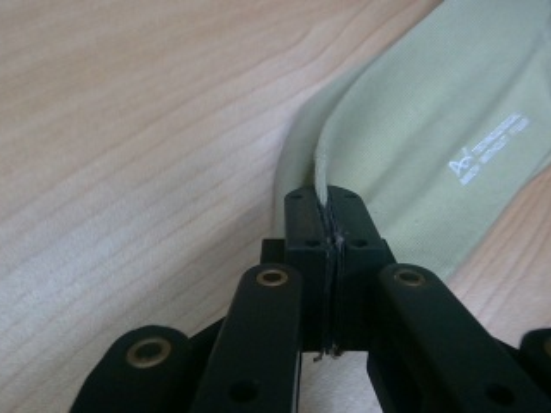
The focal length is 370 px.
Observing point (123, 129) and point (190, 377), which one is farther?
point (123, 129)

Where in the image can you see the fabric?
(321,172)

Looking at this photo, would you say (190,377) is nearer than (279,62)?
Yes

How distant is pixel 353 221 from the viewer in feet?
0.28

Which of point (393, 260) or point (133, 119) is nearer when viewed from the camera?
point (393, 260)

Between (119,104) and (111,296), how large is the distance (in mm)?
66

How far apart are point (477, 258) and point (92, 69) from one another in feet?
0.48

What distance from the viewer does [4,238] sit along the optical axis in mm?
108

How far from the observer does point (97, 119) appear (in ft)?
0.41

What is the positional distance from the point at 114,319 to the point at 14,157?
0.201 ft

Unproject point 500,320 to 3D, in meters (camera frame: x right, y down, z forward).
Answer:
(0.072, 0.037, 0.117)

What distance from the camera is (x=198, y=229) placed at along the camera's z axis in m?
0.12

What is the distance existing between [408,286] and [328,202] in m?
0.04

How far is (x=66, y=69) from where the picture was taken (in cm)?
13.2

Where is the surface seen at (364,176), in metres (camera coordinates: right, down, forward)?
(0.027, -0.009, 0.111)

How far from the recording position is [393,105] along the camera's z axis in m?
0.12

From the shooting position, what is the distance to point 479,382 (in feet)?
0.16

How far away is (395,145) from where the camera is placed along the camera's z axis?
0.12 meters
